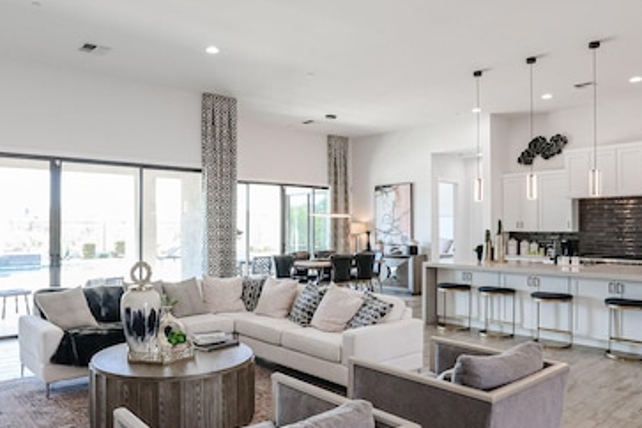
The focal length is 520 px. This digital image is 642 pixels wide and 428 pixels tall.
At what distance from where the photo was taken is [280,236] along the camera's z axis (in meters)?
10.1

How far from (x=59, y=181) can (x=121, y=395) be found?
439 cm

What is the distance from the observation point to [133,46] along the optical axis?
18.9 feet

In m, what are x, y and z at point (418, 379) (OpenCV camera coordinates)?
(0.46, 0.79, 2.47)

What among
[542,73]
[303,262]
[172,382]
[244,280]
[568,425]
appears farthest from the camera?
[303,262]

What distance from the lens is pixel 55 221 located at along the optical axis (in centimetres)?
655

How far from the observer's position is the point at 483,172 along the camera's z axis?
9.45 m

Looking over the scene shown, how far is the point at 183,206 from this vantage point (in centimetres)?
781

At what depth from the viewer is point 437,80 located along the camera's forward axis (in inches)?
286

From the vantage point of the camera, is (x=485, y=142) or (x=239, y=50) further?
(x=485, y=142)

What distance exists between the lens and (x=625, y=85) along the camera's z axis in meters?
7.67

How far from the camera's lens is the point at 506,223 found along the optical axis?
31.4 feet

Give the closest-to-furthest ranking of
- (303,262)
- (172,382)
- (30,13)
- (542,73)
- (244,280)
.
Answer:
(172,382) → (30,13) → (244,280) → (542,73) → (303,262)

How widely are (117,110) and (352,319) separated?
4550 mm

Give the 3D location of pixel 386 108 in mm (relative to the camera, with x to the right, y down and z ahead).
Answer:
(1062, -1740, 8830)

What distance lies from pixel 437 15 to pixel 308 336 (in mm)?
3226

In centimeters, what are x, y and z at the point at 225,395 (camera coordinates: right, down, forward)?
(-63, 119, 328)

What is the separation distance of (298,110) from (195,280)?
4.17 m

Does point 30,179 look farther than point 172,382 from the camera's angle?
Yes

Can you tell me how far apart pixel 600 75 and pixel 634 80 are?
644mm

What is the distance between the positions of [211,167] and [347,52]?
9.66 ft

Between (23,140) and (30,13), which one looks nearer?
(30,13)

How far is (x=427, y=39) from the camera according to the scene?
18.7 feet
